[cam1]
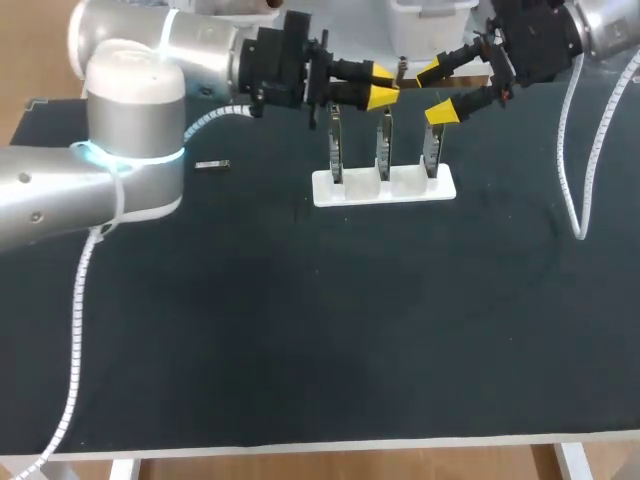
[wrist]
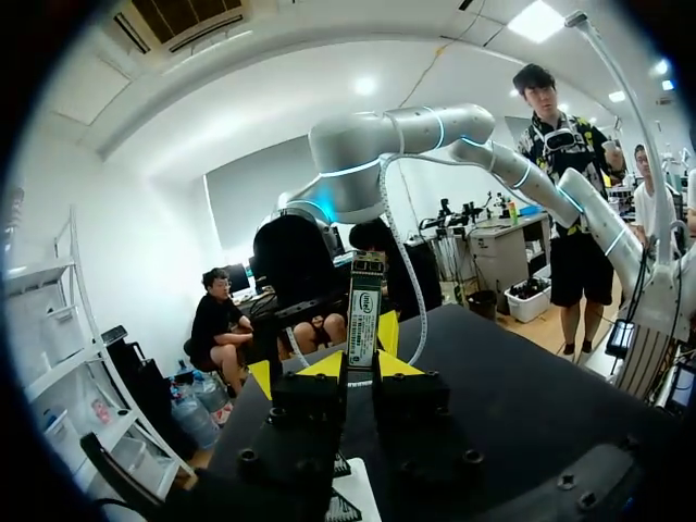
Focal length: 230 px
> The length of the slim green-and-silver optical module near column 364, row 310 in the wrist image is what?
0.056 m.
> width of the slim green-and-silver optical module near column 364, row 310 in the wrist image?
0.013 m.
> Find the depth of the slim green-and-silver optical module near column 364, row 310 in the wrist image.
0.102 m.
